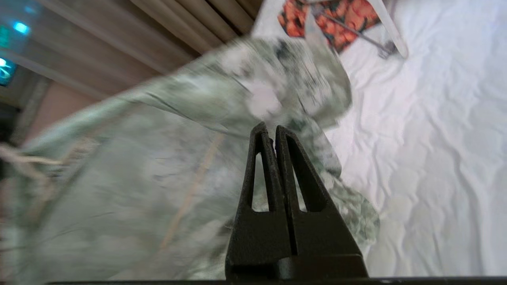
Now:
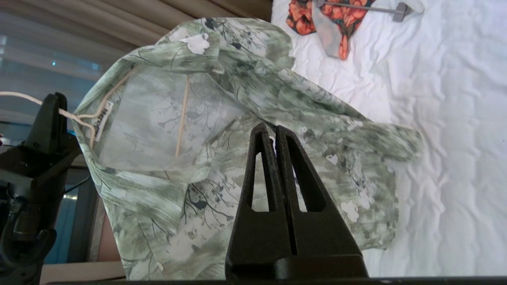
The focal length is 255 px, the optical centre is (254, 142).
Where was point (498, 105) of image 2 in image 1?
[444, 164]
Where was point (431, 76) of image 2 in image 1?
[397, 119]
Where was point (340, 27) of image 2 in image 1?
[330, 43]
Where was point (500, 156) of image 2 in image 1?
[433, 208]
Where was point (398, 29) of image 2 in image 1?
[380, 65]
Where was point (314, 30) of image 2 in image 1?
[303, 36]
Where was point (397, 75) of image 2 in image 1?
[368, 108]
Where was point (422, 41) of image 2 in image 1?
[399, 85]
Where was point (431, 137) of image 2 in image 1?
[382, 174]
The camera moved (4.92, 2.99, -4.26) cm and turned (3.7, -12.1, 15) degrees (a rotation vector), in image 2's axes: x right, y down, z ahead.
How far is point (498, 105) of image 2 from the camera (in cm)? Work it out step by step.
Same point in image 1: (444, 164)
Lens distortion: too large to triangulate
Estimated depth ≈ 52.2 cm
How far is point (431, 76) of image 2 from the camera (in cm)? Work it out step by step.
Same point in image 1: (397, 119)
Lens distortion: small
Without the rotation = (397, 119) rotated by (-3.7, 12.1, -15) degrees = (465, 84)
Parallax in x = 465 − 431 = 34 px
Pixels from centre = 465 − 254 = 211 px
Depth = (focal length × move right − pixels from centre × move ahead) / parallax = (255 × 4.92 − 211 × (-4.26)) / 34 = (1254.6 − (-898.86)) / 34 = 2153.46 / 34 = 63.3 cm
